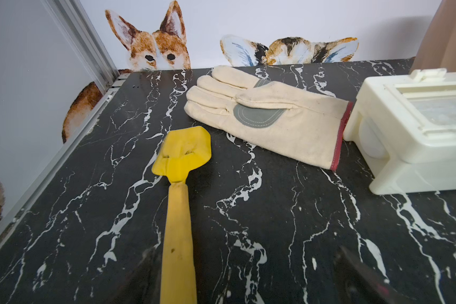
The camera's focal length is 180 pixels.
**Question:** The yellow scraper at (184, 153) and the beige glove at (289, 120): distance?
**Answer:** 5.8 in

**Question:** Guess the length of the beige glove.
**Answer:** 9.1 in

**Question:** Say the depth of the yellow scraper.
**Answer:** 7.4 in

